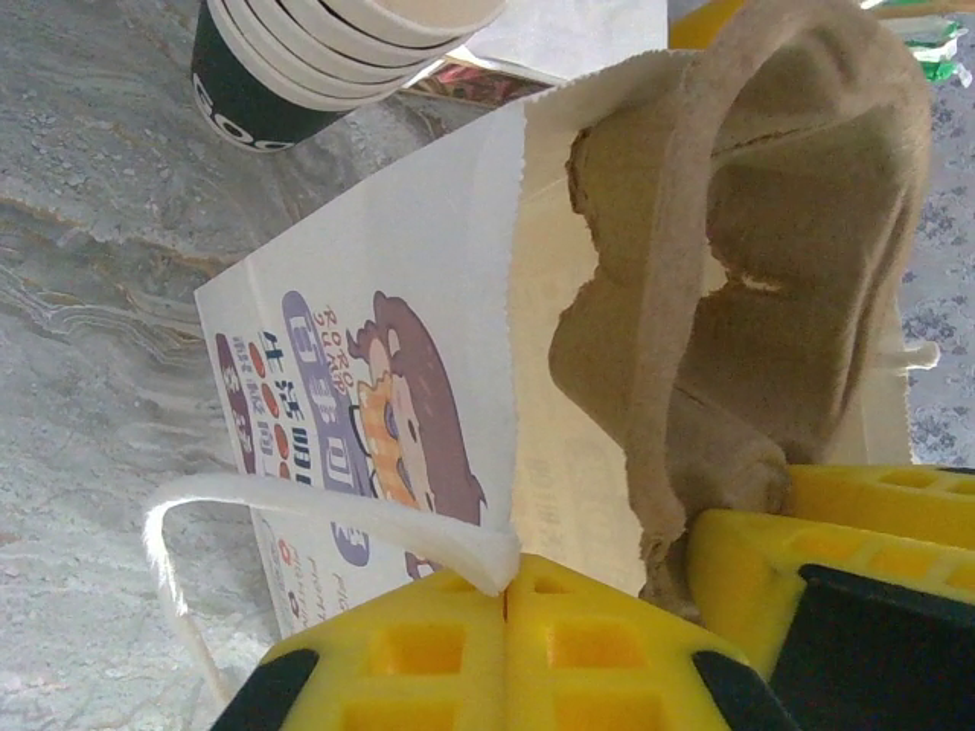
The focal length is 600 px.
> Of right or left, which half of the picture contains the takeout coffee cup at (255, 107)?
left
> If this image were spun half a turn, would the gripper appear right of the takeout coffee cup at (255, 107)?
no
